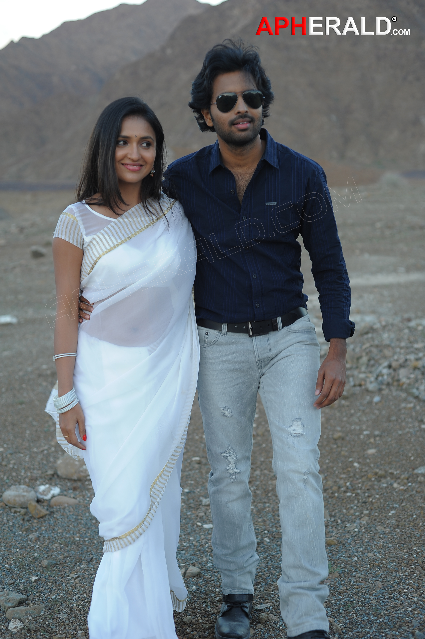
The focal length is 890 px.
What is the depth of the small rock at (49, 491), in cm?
393.3
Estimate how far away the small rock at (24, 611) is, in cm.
284.7
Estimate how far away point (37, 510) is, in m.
3.683
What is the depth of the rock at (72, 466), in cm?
422.8
